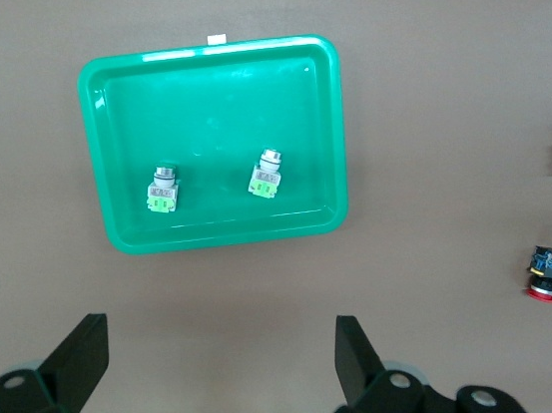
### Which way should you move, and how far in each direction, so you point directly at the green tray @ (199, 109)? Use centimeters. Tell me briefly.
That's 5.6 cm left and 12.3 cm up.

